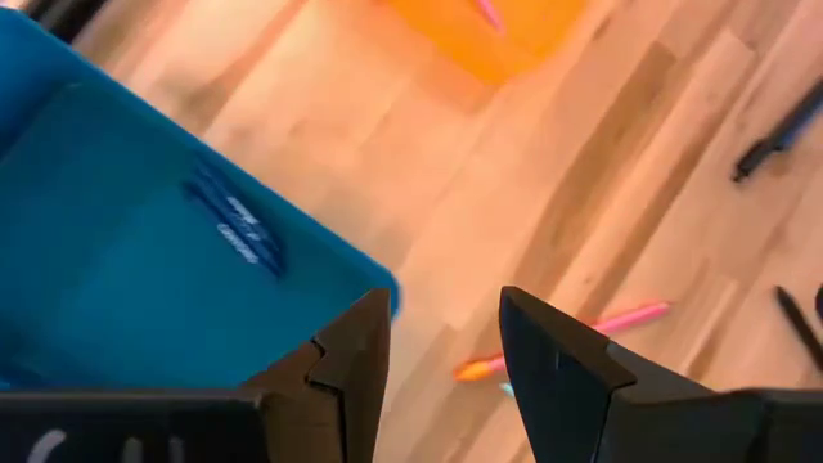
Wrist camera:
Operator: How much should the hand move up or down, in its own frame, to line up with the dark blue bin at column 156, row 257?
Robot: Down by 5.1 cm.
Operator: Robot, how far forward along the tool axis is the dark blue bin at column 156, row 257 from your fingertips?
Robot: 15.3 cm.
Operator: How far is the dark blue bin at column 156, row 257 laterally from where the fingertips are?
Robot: Left by 18.0 cm.
